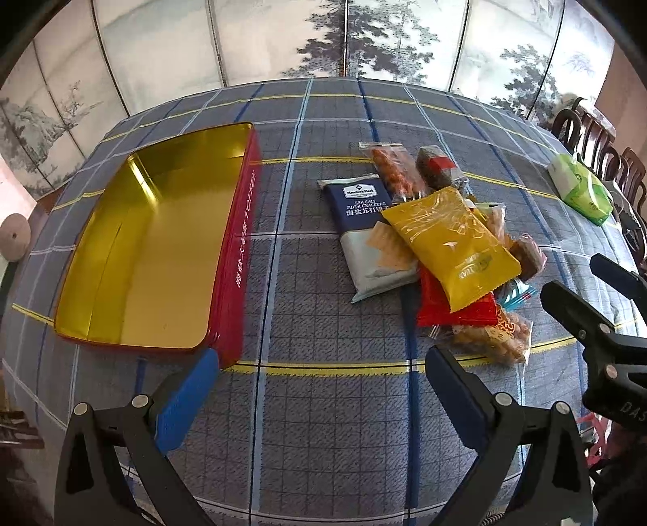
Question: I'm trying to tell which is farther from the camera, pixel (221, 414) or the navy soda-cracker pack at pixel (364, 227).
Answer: The navy soda-cracker pack at pixel (364, 227), it's more distant.

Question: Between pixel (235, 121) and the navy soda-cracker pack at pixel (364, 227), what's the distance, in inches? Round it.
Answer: The distance is about 12 in.

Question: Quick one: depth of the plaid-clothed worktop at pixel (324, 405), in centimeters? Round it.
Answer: Somewhere near 15 cm.

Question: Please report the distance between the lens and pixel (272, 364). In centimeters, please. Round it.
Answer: Approximately 16 cm.

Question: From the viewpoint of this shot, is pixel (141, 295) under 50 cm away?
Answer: Yes.

